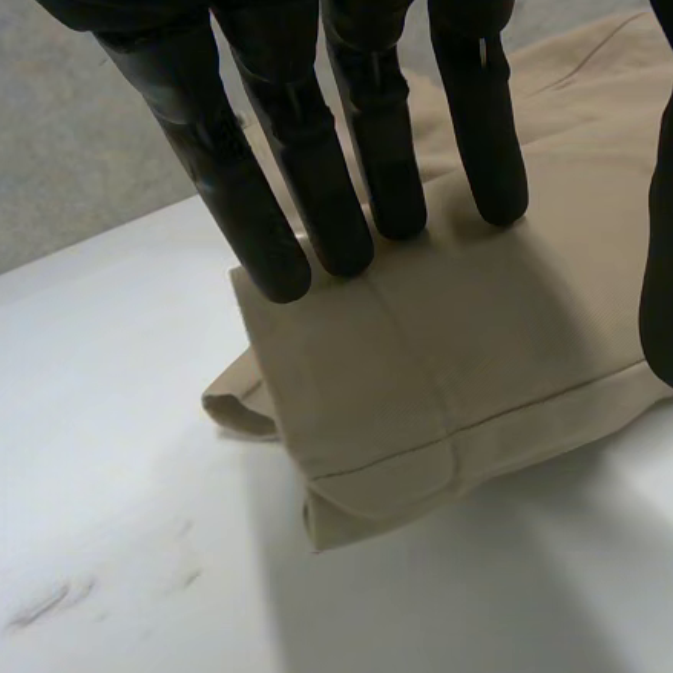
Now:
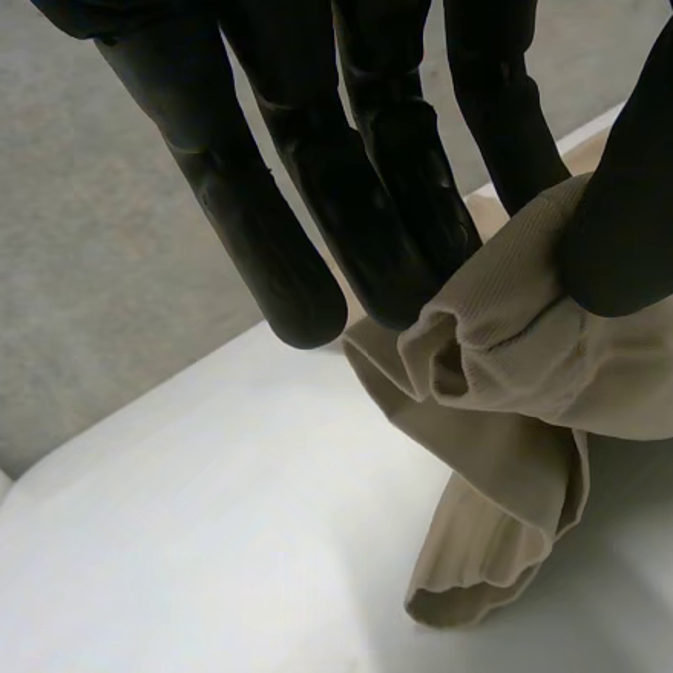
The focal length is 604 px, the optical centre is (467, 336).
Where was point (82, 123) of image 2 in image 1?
out of view
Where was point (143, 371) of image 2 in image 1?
[49, 230]
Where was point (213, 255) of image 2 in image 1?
[142, 112]
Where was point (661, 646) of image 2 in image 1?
[537, 524]
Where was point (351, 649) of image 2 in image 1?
[195, 506]
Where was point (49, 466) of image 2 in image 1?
out of view
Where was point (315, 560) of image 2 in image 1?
[180, 417]
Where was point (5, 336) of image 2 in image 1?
out of view
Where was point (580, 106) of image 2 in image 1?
[566, 22]
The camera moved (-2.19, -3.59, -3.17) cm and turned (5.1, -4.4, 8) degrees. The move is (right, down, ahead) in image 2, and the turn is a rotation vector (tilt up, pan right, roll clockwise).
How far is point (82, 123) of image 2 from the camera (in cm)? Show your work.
Match in image 1: out of view, so can't triangulate
Depth by eye ≈ 61.9 cm
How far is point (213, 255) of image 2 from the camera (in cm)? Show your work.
Match in image 1: (142, 112)
Lens distortion: small
Corrected for the turn = (142, 112) rotated by (-5.1, 4.4, -8) degrees = (184, 219)
Shift in y = 219 - 255 = -36 px
Pixels from centre = 219 - 336 = -117 px
Depth = (focal length × move down - pixels from centre × move ahead) / shift = (604 × (-3.59) - (-117) × (-3.17)) / (-36) = (-2168.36 - 370.89) / (-36) = -2539.25 / (-36) = 70.5 cm
